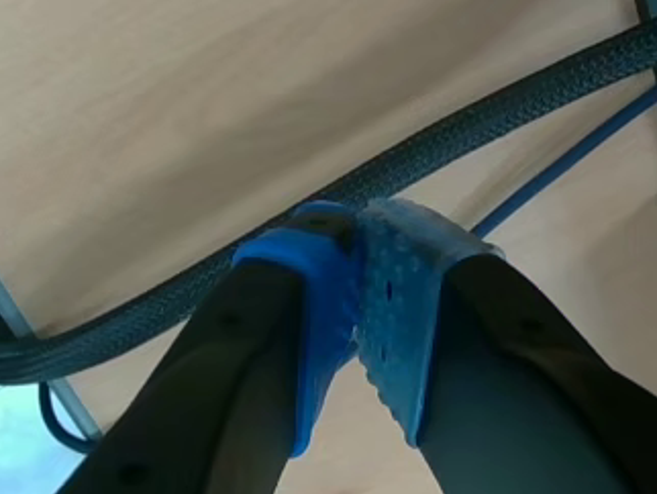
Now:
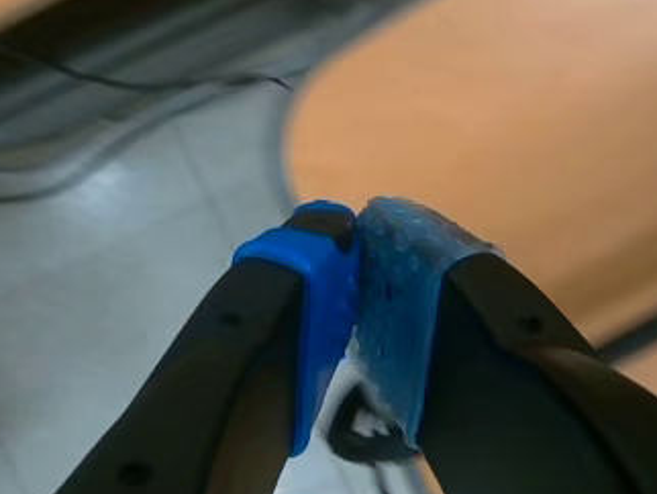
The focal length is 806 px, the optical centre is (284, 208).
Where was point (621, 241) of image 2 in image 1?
[316, 71]
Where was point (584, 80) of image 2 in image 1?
out of view
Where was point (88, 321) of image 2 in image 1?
out of view
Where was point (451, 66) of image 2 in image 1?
out of view
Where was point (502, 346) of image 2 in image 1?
on the gripper
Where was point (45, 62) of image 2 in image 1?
out of view
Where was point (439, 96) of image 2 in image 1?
out of view
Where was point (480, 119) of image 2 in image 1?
out of view
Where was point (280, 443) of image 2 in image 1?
on the gripper
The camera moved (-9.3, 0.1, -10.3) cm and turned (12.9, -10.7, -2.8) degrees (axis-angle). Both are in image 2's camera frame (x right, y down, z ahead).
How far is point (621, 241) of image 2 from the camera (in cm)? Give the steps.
In image 1: (316, 71)
Lens distortion: small
Corrected for the turn = (316, 71) rotated by (-12.9, 10.7, 2.8) degrees = (471, 259)
Disparity in x = 471 − 621 = -150 px
Pixels from centre = 471 − 284 = 187 px
Depth = (focal length × move right − pixels from centre × move ahead) ÷ disparity = (806 × (-9.3) − 187 × (-10.3)) ÷ (-150) = (-7495.8 − (-1926.1)) ÷ (-150) = -5569.7 ÷ (-150) = 37.1 cm
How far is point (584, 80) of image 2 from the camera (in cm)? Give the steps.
In image 1: out of view, so can't triangulate
Estimated depth ≈ 35.9 cm
